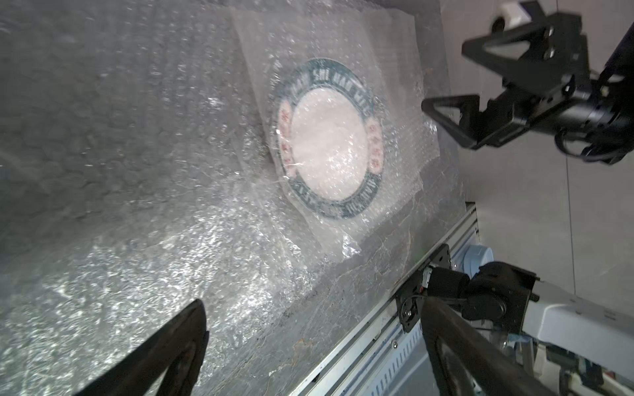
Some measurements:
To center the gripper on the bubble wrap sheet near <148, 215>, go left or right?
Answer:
left
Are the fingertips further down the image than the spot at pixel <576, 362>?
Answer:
no
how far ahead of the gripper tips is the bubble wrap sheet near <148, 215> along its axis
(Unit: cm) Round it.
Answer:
8
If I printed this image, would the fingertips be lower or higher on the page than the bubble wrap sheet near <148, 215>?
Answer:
lower
